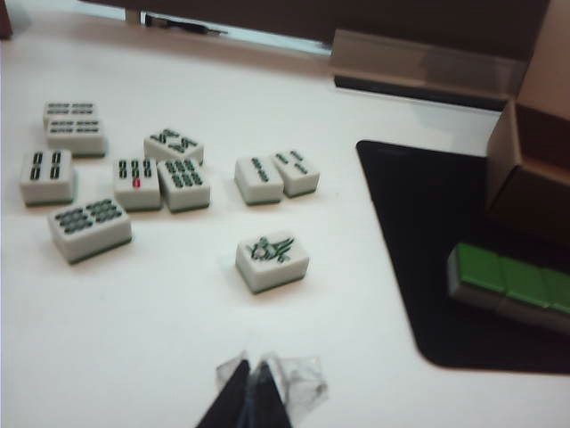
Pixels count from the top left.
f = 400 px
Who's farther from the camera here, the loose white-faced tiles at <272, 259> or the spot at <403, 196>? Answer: the spot at <403, 196>
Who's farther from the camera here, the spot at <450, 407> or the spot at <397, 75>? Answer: the spot at <397, 75>
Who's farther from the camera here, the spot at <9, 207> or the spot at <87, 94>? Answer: the spot at <87, 94>
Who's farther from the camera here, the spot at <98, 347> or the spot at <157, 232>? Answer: the spot at <157, 232>
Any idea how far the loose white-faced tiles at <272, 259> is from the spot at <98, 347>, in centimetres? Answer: about 11.7cm
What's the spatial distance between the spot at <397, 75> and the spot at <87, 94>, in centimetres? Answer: about 49.7cm
